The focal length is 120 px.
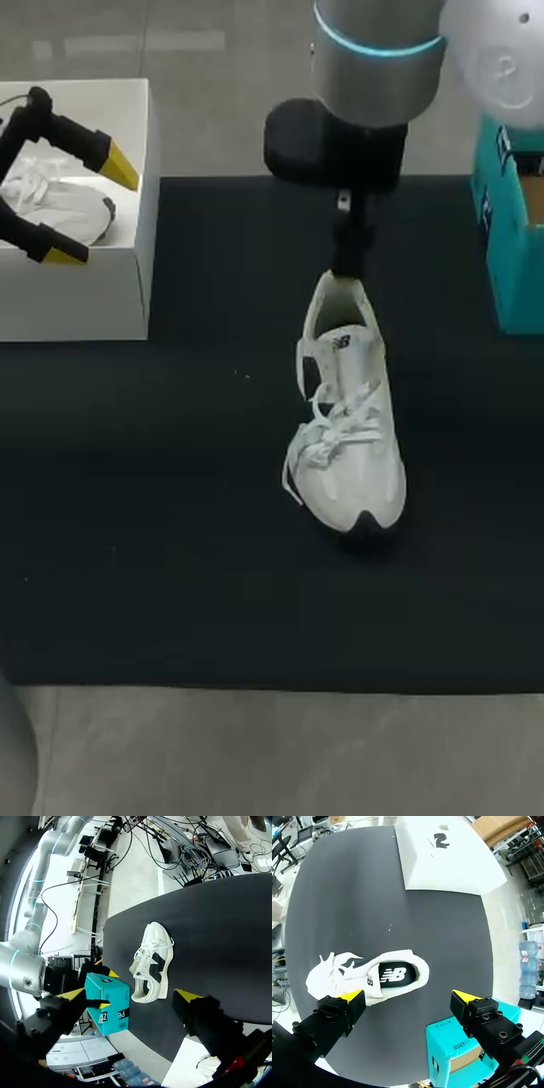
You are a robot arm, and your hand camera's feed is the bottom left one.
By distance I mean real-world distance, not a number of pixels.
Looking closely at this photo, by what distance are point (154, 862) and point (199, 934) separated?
1.773m

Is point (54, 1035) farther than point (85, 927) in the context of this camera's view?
No

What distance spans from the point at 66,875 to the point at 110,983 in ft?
10.879

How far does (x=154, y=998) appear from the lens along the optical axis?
38.8 cm

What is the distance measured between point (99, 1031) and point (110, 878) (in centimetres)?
422.5

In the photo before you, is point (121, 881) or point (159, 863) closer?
point (159, 863)

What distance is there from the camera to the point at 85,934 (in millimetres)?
3168

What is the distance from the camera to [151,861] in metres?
1.515

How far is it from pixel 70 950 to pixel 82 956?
386 mm

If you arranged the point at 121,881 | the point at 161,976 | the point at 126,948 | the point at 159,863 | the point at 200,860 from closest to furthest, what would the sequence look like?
the point at 161,976 → the point at 126,948 → the point at 200,860 → the point at 159,863 → the point at 121,881

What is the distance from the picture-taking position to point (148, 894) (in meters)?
1.605

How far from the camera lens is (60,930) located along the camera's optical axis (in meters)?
2.691

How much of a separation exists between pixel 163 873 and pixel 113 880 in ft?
5.797

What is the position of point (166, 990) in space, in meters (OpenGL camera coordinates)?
(0.113, -0.138, -0.409)

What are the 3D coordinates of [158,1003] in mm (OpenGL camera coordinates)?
(91, -206, -440)

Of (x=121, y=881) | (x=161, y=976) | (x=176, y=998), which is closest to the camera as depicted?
(x=176, y=998)

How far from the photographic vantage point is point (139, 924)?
552 millimetres

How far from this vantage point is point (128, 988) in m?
0.590

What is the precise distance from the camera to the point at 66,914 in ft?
9.037

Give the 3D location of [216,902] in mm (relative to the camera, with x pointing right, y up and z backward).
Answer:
(235, 140, -266)

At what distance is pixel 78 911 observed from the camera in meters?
2.430

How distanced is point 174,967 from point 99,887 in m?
3.841
